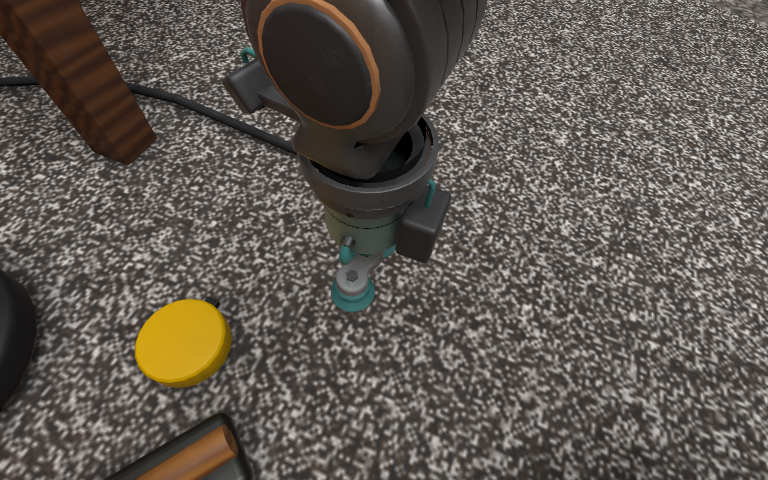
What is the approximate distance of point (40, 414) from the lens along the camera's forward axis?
40.6cm

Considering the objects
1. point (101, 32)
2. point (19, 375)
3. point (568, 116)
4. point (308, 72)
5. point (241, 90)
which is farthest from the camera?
point (101, 32)

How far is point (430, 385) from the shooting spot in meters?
0.45

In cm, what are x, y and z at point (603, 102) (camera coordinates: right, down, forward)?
(43.8, -27.4, 75.8)

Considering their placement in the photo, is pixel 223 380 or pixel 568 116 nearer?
pixel 223 380

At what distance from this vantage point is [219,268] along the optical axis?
51.2cm

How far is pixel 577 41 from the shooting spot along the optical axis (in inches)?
34.48

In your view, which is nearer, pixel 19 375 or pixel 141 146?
pixel 19 375

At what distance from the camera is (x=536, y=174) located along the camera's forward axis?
641 millimetres

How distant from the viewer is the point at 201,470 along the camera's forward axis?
334 millimetres

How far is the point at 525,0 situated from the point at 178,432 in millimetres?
1146

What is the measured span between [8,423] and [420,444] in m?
0.44

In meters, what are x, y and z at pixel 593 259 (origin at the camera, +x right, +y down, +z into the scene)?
(0.306, 0.028, 0.555)

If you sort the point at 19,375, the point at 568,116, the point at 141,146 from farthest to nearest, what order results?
the point at 568,116 → the point at 141,146 → the point at 19,375

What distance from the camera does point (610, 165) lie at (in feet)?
2.17

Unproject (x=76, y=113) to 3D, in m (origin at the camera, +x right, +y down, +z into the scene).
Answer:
(-0.424, -0.174, 0.524)

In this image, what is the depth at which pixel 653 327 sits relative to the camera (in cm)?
50.3

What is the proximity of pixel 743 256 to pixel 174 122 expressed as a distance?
3.072 ft

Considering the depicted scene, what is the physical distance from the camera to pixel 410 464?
15.83 inches

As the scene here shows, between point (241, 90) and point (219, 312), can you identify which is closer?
point (241, 90)

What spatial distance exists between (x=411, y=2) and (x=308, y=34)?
0.03 m

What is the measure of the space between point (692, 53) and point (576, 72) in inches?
12.57

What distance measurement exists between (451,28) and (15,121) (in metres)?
0.83
